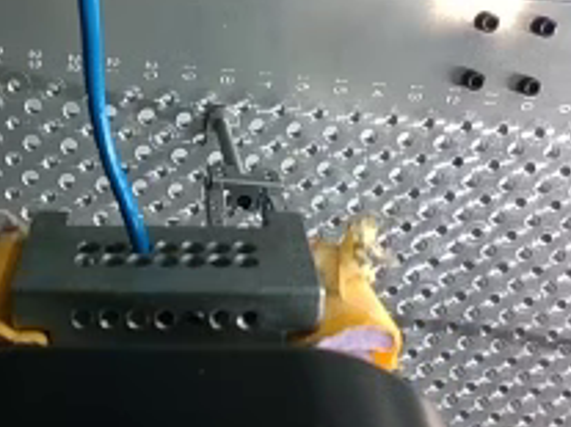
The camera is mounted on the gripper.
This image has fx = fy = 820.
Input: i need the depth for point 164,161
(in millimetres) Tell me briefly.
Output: It's about 455 mm away.
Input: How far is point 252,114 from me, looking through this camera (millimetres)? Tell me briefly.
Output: About 452 mm.
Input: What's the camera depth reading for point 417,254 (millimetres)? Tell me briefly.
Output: 503 mm.
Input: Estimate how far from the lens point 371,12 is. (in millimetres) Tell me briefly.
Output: I'd estimate 439 mm.
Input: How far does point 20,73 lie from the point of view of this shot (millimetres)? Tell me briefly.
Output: It's 419 mm away.
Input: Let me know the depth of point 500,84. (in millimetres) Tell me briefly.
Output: Looks like 470 mm.
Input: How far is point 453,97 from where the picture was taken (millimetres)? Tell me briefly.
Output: 467 mm or so.
